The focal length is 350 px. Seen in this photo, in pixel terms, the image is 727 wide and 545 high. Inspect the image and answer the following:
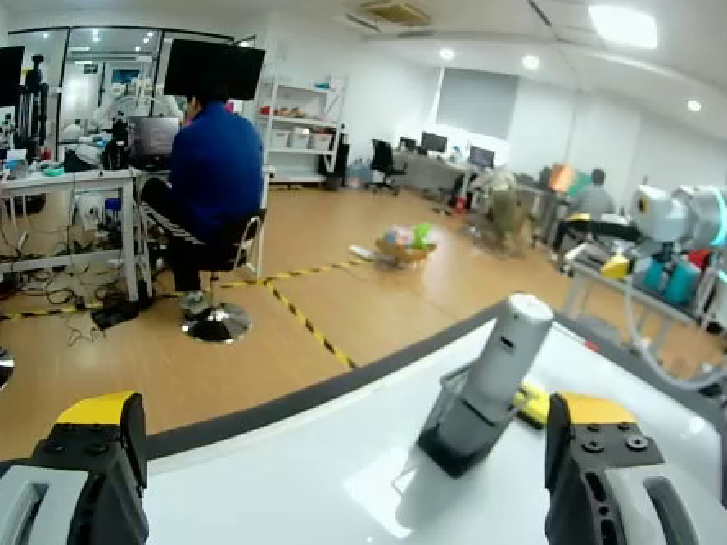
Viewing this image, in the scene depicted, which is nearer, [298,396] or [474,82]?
[298,396]

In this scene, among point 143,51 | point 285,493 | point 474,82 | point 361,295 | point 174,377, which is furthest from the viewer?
point 474,82

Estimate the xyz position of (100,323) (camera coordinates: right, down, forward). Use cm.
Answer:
(-132.9, 28.5, 138.4)

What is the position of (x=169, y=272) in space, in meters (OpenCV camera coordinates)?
(-1.275, 0.016, 2.035)

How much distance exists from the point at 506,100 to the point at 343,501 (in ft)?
18.426

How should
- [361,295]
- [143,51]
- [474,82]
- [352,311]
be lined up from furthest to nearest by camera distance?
[474,82], [143,51], [361,295], [352,311]

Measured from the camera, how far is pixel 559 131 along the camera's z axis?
410.2cm

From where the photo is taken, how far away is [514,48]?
3365 mm

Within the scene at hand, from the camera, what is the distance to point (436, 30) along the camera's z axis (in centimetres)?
377.0

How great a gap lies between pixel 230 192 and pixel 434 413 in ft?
4.079

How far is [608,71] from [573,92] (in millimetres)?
967

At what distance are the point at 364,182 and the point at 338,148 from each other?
2.666ft

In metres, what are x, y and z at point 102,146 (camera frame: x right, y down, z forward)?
(-1.283, -0.600, 1.264)

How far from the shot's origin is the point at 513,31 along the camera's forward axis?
120.52 inches

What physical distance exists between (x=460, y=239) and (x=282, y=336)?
2.825 meters

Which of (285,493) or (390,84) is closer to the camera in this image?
(285,493)

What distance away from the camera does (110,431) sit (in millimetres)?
64

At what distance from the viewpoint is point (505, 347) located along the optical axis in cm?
27.5

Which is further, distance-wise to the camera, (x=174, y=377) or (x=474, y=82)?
(x=474, y=82)

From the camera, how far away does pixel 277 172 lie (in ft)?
15.050

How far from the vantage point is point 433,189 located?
223.26 inches

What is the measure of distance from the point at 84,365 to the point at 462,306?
2340mm

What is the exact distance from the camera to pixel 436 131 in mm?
5608
